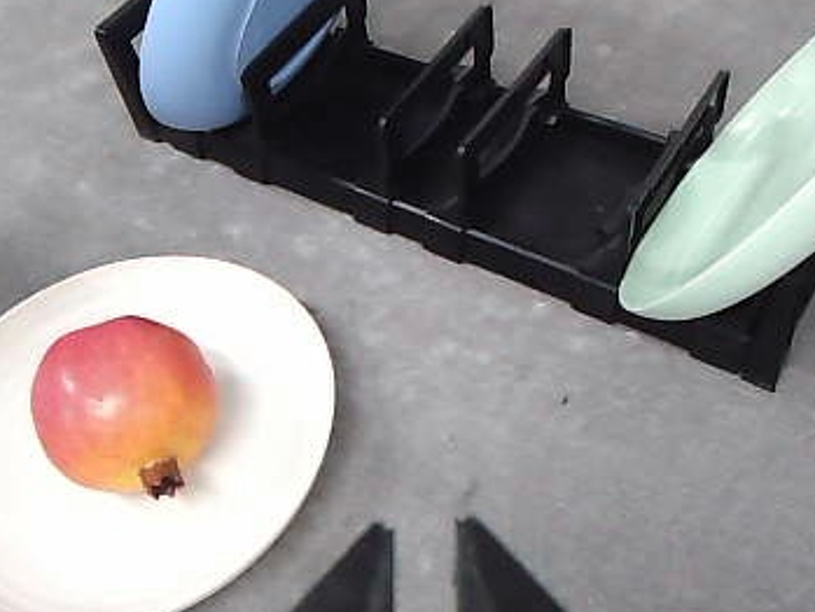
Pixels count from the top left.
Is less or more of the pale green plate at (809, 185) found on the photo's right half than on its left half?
more
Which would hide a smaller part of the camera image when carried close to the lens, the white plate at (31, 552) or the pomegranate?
the pomegranate
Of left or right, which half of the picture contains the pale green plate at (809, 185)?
right
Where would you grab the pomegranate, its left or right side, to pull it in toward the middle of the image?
right
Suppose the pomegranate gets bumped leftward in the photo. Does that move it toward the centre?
no
